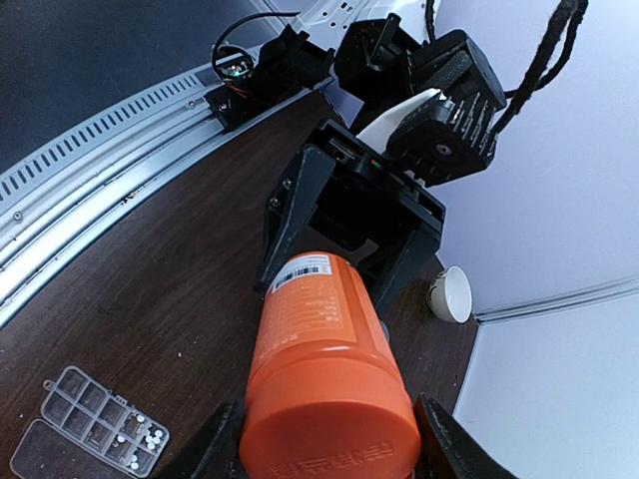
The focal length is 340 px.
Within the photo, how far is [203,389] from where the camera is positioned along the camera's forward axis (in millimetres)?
344

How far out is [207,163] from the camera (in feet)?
1.404

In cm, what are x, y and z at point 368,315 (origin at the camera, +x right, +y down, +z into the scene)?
(1.6, 2.8, 11.6)

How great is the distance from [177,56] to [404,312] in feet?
1.929

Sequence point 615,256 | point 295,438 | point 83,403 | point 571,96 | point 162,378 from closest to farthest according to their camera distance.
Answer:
point 295,438
point 83,403
point 162,378
point 571,96
point 615,256

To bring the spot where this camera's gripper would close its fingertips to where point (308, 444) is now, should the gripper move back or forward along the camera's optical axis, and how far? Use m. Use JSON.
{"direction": "back", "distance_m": 0.019}

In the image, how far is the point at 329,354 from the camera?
0.087 metres

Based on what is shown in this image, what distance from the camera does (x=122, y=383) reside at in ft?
0.942

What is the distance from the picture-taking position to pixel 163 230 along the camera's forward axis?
0.366 metres

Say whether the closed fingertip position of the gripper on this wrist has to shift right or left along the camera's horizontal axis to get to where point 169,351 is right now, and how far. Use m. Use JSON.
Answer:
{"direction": "left", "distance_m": 0.173}

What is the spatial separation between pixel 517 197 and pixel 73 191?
29.63 inches

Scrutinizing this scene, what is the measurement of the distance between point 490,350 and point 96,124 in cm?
92.5

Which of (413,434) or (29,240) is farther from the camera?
(29,240)

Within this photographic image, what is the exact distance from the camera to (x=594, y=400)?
18.27 inches

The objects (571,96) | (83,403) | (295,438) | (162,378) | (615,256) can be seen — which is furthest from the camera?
(615,256)

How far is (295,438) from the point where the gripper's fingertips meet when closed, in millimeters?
22

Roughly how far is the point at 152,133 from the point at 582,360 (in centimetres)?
89.1

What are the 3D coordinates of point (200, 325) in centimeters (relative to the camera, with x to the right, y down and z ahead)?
(-14.3, 10.3, 36.5)

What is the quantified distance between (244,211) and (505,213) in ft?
1.786

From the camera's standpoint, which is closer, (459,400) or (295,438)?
(295,438)

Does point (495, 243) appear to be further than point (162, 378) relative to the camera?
Yes

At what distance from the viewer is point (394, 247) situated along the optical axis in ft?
0.663

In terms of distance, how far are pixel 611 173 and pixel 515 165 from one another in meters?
0.205

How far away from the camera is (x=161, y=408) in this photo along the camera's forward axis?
0.306 metres

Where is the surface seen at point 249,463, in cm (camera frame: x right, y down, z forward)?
(-2.0, 6.0, 7.4)

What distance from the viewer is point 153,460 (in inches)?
10.87

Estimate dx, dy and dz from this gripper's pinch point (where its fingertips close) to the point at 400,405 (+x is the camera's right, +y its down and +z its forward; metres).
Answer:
(0.018, -0.012, -0.015)
